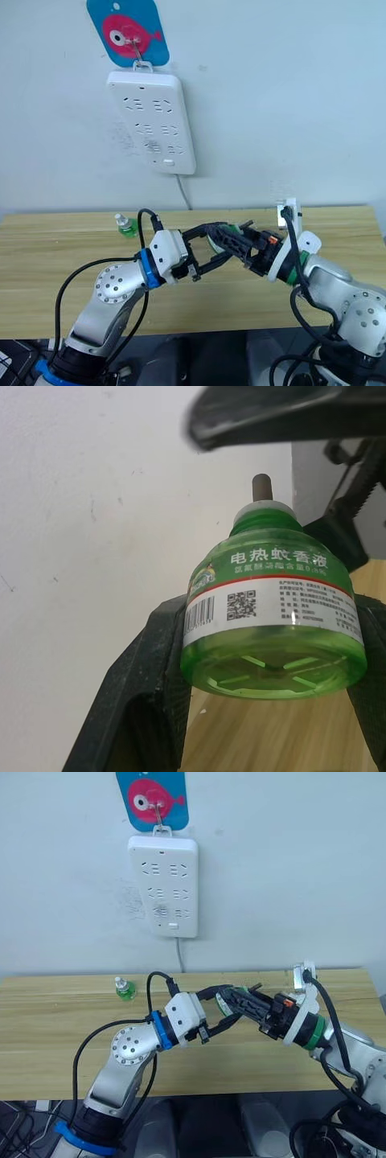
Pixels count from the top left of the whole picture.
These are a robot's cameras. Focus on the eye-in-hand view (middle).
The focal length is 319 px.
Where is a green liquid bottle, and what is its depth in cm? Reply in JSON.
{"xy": [272, 604], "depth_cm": 6.1}
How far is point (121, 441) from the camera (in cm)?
25.2
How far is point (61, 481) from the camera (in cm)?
21.1
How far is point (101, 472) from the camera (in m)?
0.237
